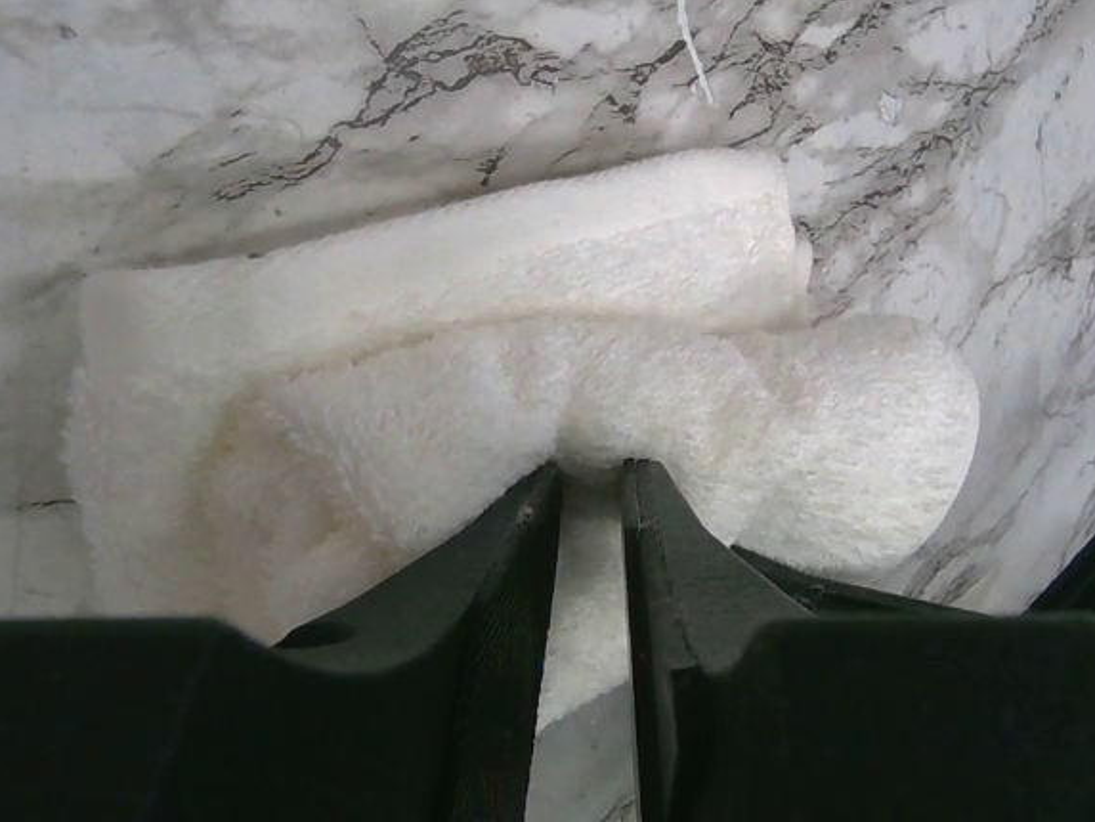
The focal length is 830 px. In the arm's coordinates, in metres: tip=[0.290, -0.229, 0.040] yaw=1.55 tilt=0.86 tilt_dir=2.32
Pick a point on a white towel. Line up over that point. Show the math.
White towel: at (576, 345)
Where the gripper would land: (588, 476)
Error right in the picture ≈ 0.001 m
Error up in the picture ≈ 0.024 m
Picture right, in the arm's axes = (cos(yaw), sin(yaw)) = (cos(1.55), sin(1.55)) = (0.021, 1.000)
Picture up, in the arm's axes = (-sin(yaw), cos(yaw)) = (-1.000, 0.021)
Move = error right × picture right + error up × picture up = 0.001 × (0.021, 1.000) + 0.024 × (-1.000, 0.021) = (-0.024, 0.002) m
Target = tip + move = (0.290, -0.229) + (-0.024, 0.002) = (0.266, -0.227) m
Length of the move = √((-0.024)² + 0.002²) = 0.024 m
Lined up already (within 0.02 m)? 0.024 ≥ 0.02, so no
